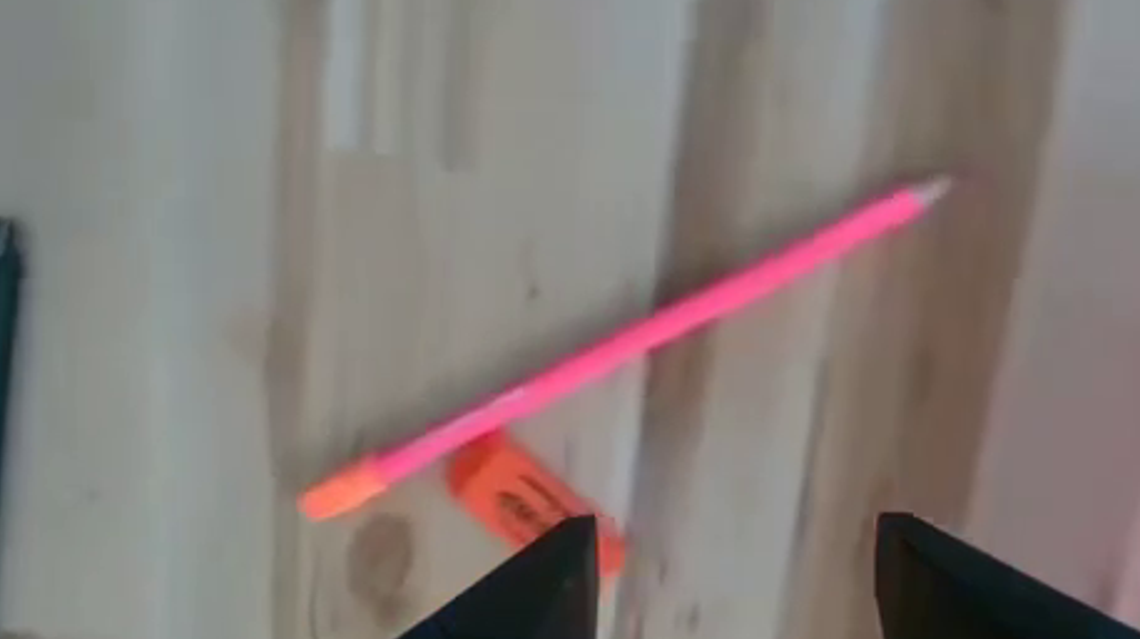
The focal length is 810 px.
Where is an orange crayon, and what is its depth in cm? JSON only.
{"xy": [521, 493], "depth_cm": 21.1}
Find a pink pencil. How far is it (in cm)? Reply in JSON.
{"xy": [633, 336], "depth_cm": 20.4}
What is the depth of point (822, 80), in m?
0.194
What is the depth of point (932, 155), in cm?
19.6
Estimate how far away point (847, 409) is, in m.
0.209
